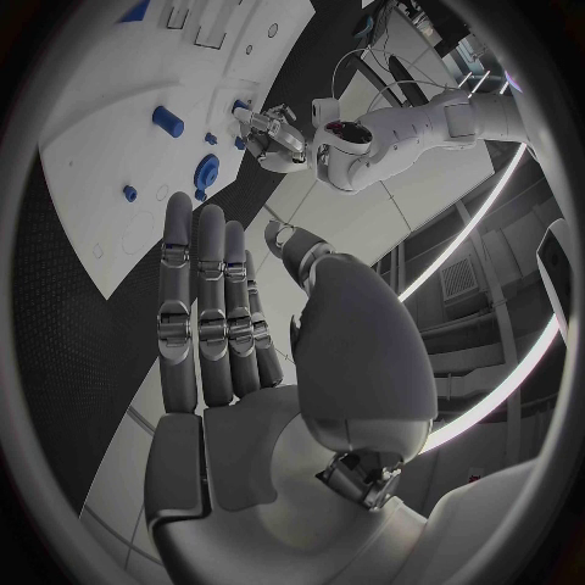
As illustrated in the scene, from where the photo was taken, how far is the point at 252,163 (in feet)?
1.571

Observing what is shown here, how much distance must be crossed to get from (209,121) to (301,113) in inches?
20.86

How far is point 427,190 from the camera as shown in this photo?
1.081 m

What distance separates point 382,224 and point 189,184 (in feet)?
5.465

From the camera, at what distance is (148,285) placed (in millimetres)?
297

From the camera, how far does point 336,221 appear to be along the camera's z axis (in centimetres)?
161.3

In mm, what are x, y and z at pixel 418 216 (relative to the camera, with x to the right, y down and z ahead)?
(1258, -588, 1221)

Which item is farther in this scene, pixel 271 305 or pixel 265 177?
pixel 271 305

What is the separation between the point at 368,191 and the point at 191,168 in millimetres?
1545

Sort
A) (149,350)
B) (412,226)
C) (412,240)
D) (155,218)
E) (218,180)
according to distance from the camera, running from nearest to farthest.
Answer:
(155,218), (218,180), (149,350), (412,226), (412,240)

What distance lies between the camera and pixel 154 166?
14.6 centimetres

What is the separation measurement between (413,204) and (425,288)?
1.863 m

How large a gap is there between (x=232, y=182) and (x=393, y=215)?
1526 millimetres

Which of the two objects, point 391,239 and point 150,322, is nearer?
point 150,322

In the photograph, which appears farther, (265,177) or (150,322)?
(265,177)

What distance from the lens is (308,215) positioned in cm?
170.6

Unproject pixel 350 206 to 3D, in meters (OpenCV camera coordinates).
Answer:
(0.629, -0.692, 1.497)

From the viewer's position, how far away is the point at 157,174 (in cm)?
16.2

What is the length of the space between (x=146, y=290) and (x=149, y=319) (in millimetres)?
127

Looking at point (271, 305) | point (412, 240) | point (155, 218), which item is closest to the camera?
point (155, 218)

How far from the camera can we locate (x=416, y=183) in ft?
3.641

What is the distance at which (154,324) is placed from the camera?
1.403 feet

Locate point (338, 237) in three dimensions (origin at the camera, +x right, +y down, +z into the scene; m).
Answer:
(0.537, -0.474, 1.664)
